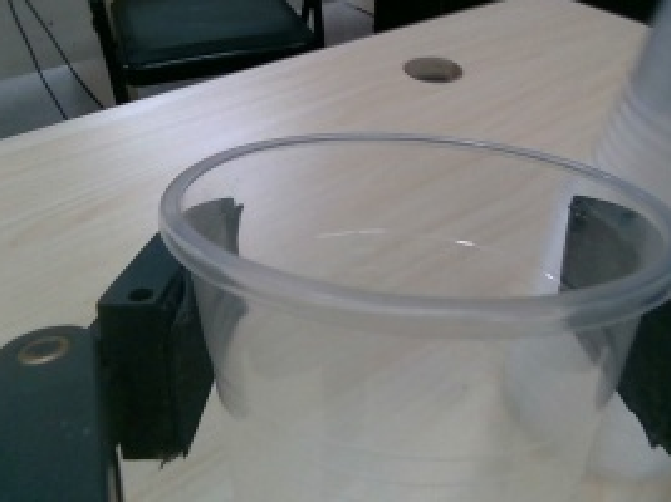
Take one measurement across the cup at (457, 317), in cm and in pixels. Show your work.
Real size ≈ 5.4 cm
Endpoints: (202, 317), (637, 317)
Size in the image = 637 − 202 = 435 px
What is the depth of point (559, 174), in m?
0.11
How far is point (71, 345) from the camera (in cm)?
6.7
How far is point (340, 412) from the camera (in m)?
0.06
